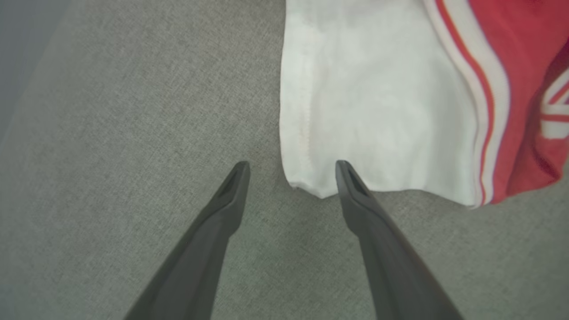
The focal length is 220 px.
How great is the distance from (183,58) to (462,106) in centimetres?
16.3

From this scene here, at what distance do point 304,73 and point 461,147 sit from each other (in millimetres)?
92

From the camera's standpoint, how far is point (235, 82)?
133mm

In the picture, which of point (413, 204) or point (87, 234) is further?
point (87, 234)

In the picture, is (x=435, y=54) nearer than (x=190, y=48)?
Yes

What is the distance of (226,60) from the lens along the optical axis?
0.133 metres

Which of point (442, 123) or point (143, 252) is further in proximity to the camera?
point (143, 252)

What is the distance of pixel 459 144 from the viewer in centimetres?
11.0

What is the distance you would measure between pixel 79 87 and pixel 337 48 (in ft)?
0.591

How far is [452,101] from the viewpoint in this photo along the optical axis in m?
0.113

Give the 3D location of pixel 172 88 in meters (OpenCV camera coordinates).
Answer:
(-0.071, -0.041, 0.138)

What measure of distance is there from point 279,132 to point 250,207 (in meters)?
0.050

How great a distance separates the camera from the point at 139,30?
143mm

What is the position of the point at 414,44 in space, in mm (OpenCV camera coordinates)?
(71, -59, 116)

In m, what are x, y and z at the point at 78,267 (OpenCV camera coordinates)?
(-0.150, 0.085, 0.151)

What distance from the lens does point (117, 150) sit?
0.144m

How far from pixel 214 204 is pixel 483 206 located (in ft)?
0.497

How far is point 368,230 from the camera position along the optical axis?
0.072 m

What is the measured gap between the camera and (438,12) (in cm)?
11.2

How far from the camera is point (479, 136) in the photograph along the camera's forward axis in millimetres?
107

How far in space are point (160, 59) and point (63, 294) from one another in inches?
7.57
